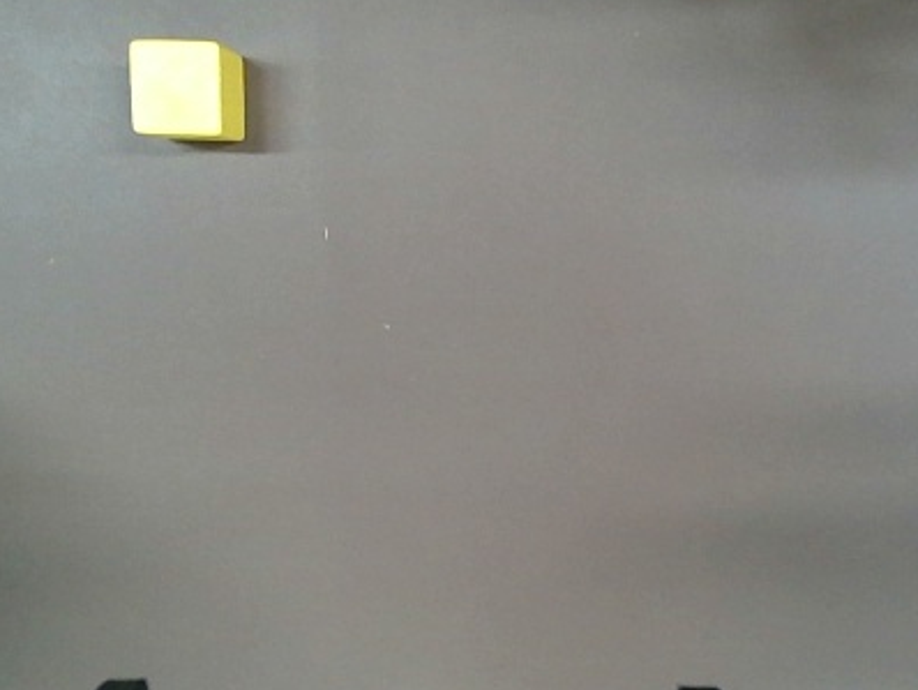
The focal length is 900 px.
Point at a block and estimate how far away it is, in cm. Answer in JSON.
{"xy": [187, 88], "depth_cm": 48.5}
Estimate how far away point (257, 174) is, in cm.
54.1
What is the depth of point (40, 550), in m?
0.59
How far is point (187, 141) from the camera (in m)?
0.54
